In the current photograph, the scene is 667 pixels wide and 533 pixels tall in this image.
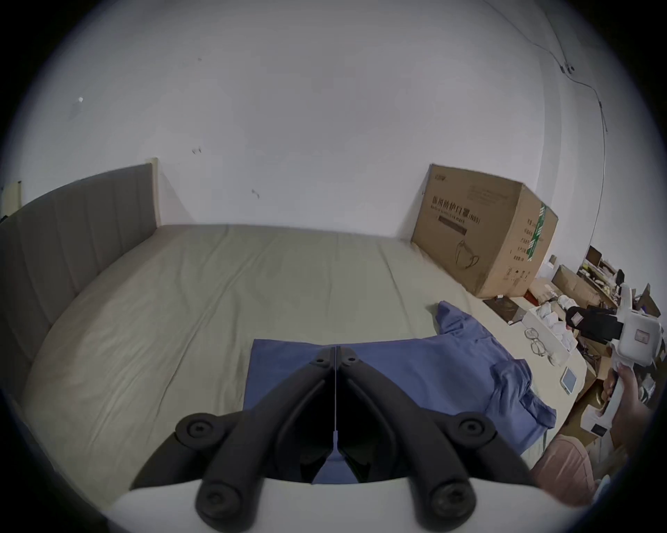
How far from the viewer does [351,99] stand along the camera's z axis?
2.430 feet

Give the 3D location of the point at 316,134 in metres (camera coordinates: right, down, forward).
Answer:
(-0.082, -0.643, 0.811)

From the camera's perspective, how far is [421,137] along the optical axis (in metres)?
0.883

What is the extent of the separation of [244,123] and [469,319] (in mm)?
1214

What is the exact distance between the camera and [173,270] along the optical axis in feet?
1.633

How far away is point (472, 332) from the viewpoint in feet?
1.506

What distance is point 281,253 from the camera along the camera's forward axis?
724 mm

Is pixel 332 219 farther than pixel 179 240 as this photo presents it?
Yes

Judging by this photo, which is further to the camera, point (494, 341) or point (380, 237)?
point (380, 237)

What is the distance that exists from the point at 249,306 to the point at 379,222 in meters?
0.876

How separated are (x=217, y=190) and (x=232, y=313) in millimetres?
749

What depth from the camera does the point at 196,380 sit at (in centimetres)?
24.9

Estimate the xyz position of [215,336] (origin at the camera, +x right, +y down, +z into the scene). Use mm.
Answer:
(-243, 141, 344)

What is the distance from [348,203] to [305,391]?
1.027 meters

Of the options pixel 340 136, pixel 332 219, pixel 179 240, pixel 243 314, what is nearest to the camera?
pixel 243 314

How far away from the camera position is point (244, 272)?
56.7cm

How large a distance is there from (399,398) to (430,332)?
1.568 ft

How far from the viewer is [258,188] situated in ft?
2.911

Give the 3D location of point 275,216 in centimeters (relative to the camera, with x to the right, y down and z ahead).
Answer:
(-30.3, -26.3, 97.5)

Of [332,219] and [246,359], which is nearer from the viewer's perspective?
[246,359]

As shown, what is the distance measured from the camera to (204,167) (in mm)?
769

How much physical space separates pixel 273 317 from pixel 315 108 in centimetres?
93.2

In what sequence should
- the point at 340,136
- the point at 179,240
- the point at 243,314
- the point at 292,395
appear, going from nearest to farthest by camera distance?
the point at 292,395 → the point at 243,314 → the point at 179,240 → the point at 340,136
